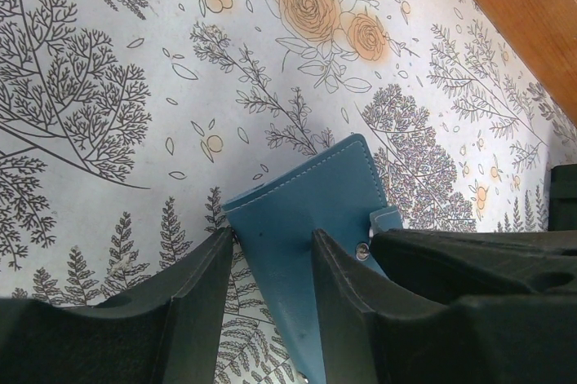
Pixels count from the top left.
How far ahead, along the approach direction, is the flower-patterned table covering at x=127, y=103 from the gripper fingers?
1.2 inches

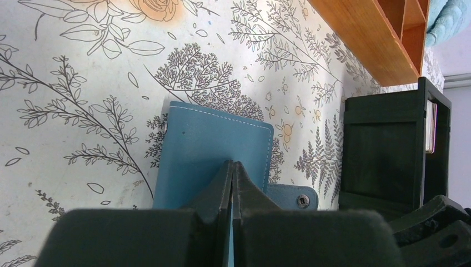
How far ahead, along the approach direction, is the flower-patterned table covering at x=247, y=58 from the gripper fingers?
3.2 inches

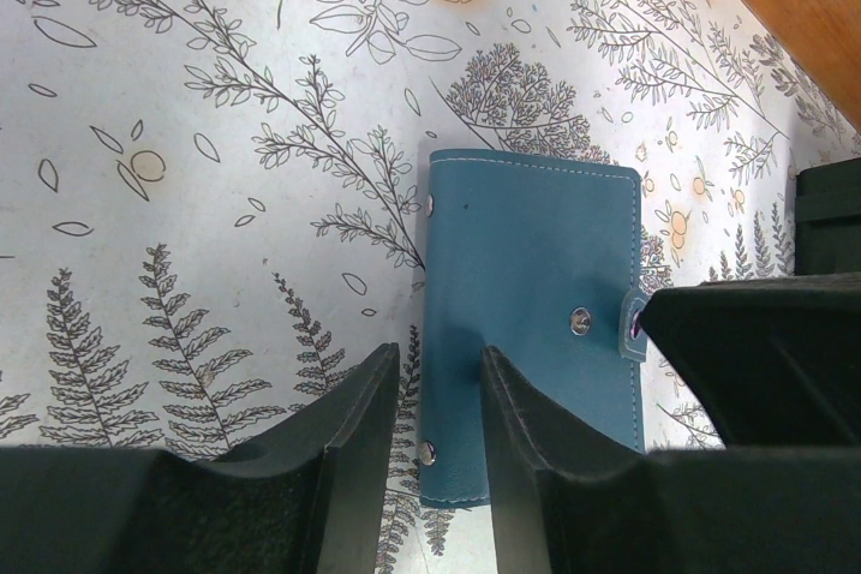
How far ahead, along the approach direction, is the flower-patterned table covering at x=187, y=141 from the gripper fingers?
1.1 inches

